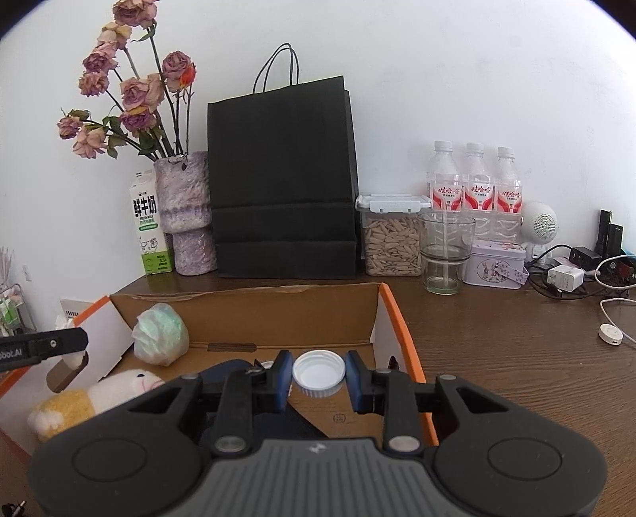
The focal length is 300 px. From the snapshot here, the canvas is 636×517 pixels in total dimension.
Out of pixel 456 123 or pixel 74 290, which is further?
pixel 74 290

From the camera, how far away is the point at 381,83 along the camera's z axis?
444 millimetres

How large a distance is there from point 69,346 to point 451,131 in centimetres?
60.6

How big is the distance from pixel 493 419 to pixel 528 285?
46.2 centimetres

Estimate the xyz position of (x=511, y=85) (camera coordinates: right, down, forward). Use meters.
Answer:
(0.372, -0.390, 0.378)

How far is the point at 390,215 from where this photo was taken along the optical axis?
43.8 centimetres

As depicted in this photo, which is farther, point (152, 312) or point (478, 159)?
point (478, 159)

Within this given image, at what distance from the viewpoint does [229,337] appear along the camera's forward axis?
312mm

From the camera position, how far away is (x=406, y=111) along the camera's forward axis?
0.457m

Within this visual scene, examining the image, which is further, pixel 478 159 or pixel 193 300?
pixel 478 159

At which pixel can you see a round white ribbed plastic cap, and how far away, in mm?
[318,372], 117 mm

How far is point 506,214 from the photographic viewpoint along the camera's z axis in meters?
0.441

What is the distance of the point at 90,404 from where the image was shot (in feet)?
0.467

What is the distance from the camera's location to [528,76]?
0.356m

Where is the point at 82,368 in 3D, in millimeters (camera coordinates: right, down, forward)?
(-250, 86, 229)

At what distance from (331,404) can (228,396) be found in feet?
0.563

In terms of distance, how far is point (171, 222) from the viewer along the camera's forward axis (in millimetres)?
502

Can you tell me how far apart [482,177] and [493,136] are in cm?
10.2

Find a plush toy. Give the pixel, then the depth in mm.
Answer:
(91, 399), 146 mm
